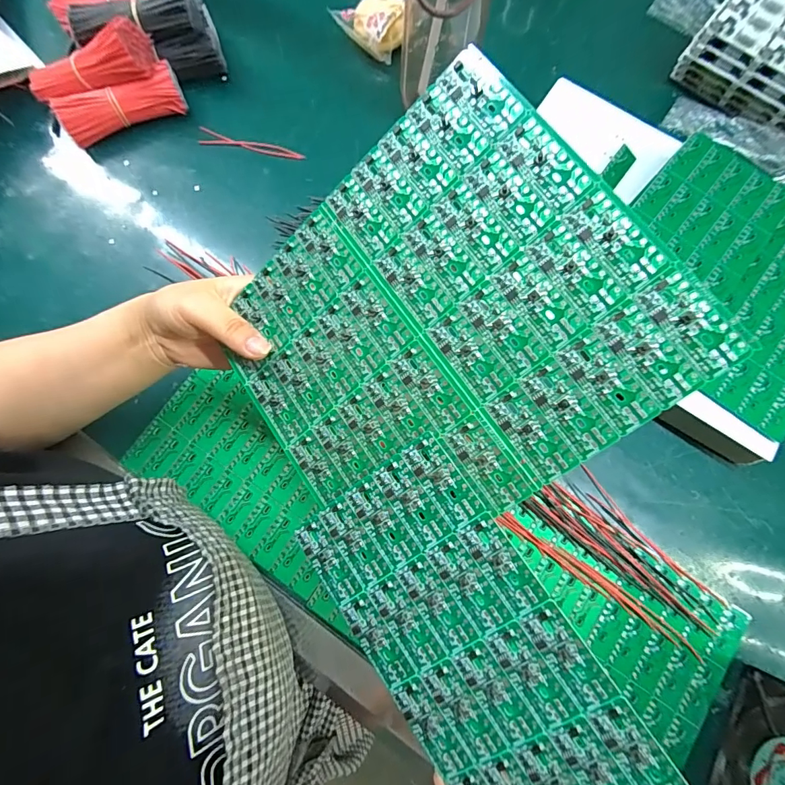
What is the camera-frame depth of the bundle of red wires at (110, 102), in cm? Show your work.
Opposite edges: (61, 127), (179, 85)
Physical span across the view ≈ 12.7 cm
Apparent span = √((179 − 61)² + (127 − 85)²) = 125 px
Focal length ≈ 410 px
Distance from the camera = focal length × physical span / apparent span = 410 × 12.7 / 125 = 41.7 cm
